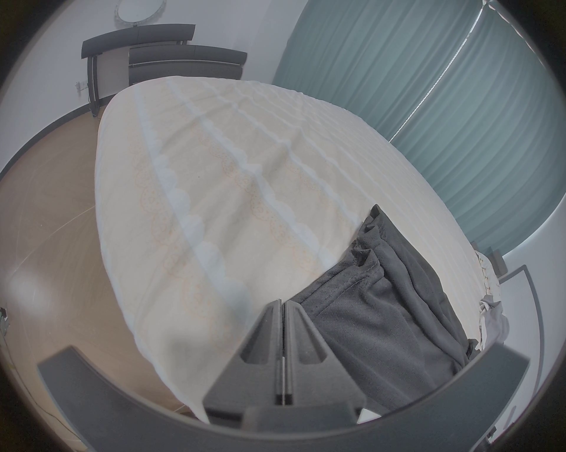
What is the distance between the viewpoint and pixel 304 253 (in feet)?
0.407

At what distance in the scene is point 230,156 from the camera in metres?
0.149

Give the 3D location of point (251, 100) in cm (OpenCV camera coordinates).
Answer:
(-6.9, -28.3, 28.1)

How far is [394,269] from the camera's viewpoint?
136 mm

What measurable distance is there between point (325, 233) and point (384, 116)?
1.580 m

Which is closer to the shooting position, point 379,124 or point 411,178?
point 411,178

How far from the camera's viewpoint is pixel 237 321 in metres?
0.079

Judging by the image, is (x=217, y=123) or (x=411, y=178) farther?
(x=411, y=178)

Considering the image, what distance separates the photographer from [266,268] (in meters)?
0.104

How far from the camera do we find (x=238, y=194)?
127 mm

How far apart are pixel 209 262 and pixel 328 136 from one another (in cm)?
35.2

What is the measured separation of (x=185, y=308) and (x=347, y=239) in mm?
151

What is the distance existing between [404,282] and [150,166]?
0.907 ft

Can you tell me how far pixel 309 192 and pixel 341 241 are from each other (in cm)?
6.5

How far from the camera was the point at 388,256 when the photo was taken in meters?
0.141

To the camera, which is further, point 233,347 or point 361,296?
point 361,296

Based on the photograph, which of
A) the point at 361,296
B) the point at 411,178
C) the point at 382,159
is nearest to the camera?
the point at 361,296

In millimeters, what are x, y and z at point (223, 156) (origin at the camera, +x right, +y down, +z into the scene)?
(-61, -73, 146)

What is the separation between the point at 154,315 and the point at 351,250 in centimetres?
15.5

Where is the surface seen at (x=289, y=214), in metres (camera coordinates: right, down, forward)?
(0.007, -0.011, 0.141)

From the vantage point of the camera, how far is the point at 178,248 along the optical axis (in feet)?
0.284

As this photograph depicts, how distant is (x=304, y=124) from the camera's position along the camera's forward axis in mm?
294

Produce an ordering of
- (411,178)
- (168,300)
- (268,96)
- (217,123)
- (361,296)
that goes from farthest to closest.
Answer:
(411,178) → (268,96) → (217,123) → (361,296) → (168,300)
